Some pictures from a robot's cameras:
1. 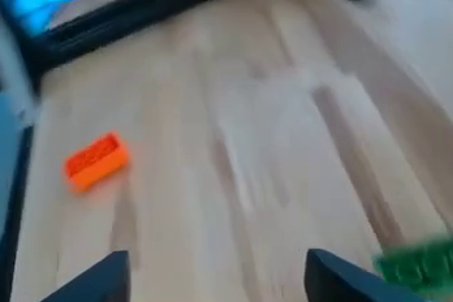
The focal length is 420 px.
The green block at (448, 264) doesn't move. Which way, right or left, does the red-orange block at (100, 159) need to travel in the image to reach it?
right
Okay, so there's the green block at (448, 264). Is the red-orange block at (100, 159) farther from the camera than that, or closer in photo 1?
farther
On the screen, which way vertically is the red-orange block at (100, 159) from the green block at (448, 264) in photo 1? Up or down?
up
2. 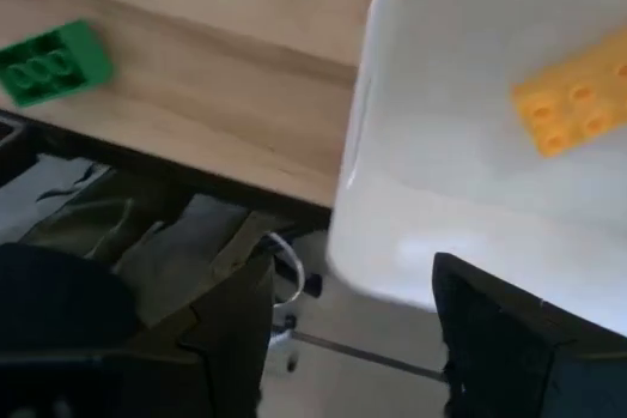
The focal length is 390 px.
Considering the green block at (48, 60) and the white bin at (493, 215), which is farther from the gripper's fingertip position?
the green block
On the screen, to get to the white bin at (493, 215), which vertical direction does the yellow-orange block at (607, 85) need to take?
down
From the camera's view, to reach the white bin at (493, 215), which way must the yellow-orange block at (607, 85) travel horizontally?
left
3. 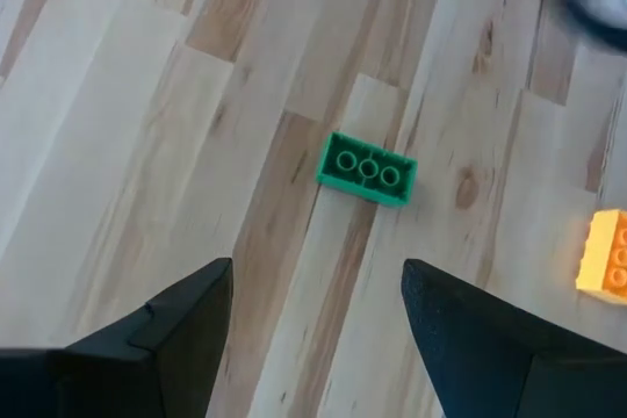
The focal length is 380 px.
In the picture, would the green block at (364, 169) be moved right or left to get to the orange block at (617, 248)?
right
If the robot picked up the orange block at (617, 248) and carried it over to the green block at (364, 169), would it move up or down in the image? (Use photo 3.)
up
